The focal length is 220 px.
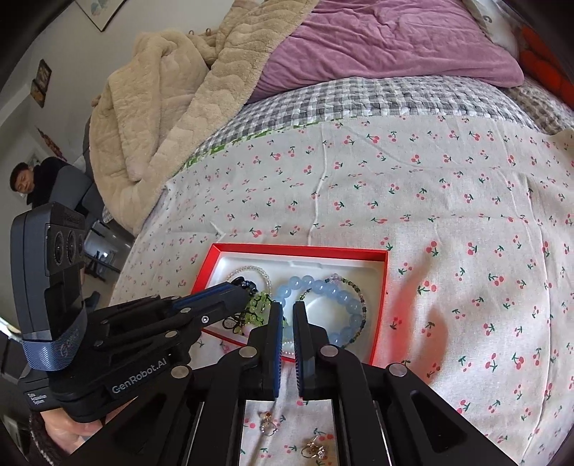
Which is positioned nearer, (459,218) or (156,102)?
(459,218)

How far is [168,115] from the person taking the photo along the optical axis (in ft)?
1.848

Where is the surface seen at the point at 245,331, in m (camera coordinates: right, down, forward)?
(-0.036, 0.067, 0.179)

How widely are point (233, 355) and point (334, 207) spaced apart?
213 millimetres

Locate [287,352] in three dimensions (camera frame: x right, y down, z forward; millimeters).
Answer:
(0, 79, 162)

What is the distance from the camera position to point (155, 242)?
1.299 ft

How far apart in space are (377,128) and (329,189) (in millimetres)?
126

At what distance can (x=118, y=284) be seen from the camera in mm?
426

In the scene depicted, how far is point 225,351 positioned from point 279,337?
163 mm

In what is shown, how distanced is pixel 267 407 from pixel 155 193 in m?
0.556

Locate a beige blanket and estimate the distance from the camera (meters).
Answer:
[161,107], 0.536 meters

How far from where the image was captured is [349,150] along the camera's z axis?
0.931 ft

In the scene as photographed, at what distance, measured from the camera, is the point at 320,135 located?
29.8cm

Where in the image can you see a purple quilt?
(376, 39)

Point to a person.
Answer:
[39,179]

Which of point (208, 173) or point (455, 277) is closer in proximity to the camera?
point (455, 277)

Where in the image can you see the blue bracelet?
[340, 297]

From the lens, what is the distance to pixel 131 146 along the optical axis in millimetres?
523

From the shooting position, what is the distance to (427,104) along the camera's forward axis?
0.239 m

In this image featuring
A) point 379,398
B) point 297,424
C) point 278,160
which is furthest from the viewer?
point 278,160

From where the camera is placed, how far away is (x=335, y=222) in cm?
24.3
